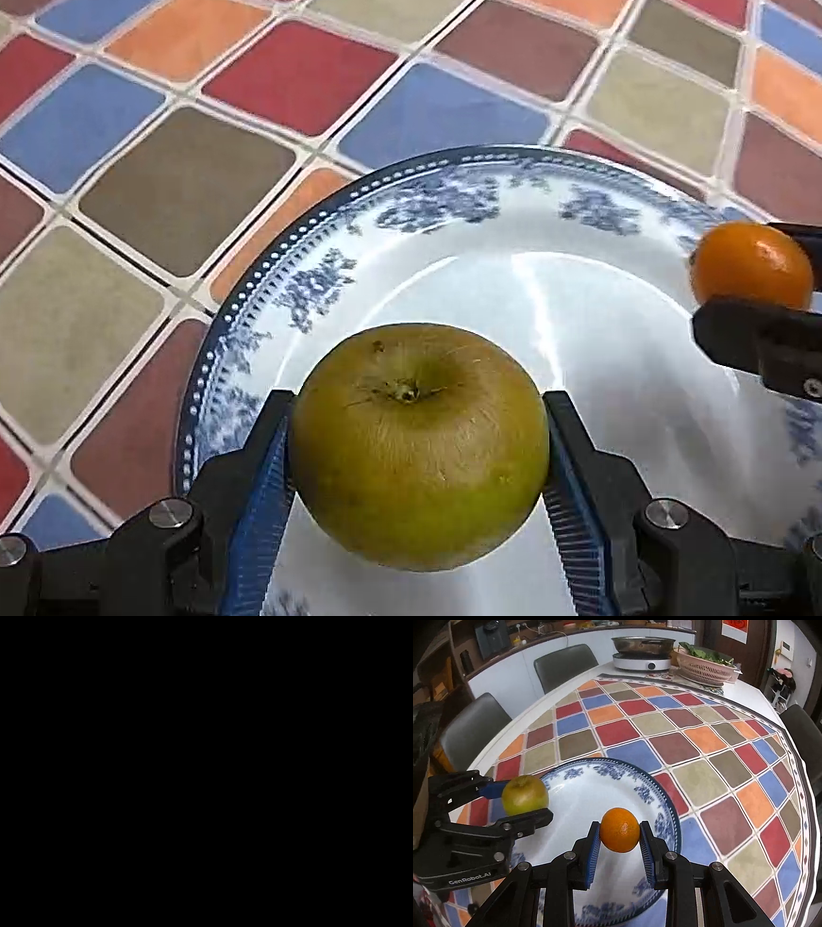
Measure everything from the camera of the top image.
Jaw opening for the green apple at [418, 448]? Roughly is fine.
Answer:
About 5 cm.
Which one is deeper in the image, the blue-and-white plate at [613, 220] or the orange at [753, 267]?
Answer:
The blue-and-white plate.
how far away is the green apple at [418, 448] from the camera in this shot
Roughly is fine.
Answer:
About 9 cm.
